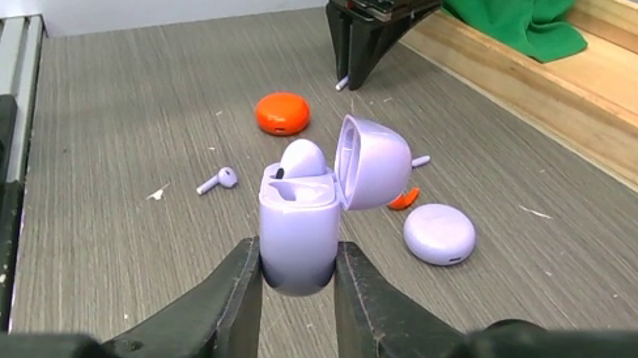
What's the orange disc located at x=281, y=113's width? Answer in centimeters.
The span of the orange disc located at x=281, y=113 from edge to edge is 4.6 cm.
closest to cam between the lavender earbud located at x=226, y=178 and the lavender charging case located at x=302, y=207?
Between the lavender earbud located at x=226, y=178 and the lavender charging case located at x=302, y=207, the lens is nearest to the lavender charging case.
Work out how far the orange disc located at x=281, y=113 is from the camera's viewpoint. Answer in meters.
The orange disc located at x=281, y=113 has a depth from the camera of 0.452 m.
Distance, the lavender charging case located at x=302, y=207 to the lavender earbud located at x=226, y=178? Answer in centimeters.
The distance of the lavender charging case located at x=302, y=207 from the lavender earbud located at x=226, y=178 is about 28.8 cm.
